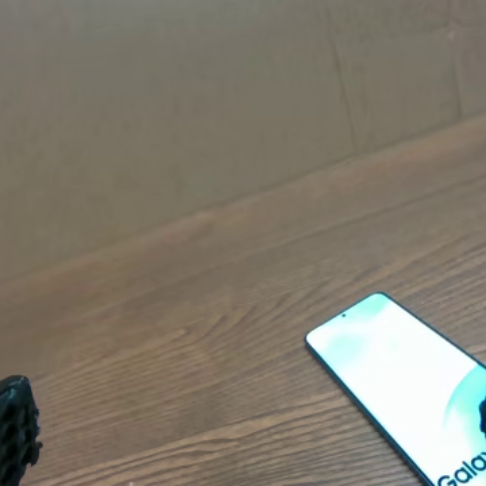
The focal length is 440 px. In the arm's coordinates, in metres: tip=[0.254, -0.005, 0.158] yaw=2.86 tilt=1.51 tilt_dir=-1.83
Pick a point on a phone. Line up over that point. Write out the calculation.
Phone: at (413, 380)
Where the gripper would land: below the picture
Error right in the picture: about 0.058 m
Error up in the picture: about 0.130 m
Picture right, in the arm's axes = (cos(yaw), sin(yaw)) = (cos(2.86), sin(2.86)) = (-0.961, 0.278)
Picture up, in the arm's axes = (-sin(yaw), cos(yaw)) = (-0.278, -0.961)
Move = error right * picture right + error up * picture up = 0.058 * (-0.961, 0.278) + 0.130 * (-0.278, -0.961) = (-0.092, -0.109) m
Target = tip + move = (0.254, -0.005) + (-0.092, -0.109) = (0.162, -0.114) m
Length of the move = sqrt((-0.092)^2 + (-0.109)^2) = 0.143 m
Already lined up (within 0.02 m)? 0.143 >= 0.02, so no
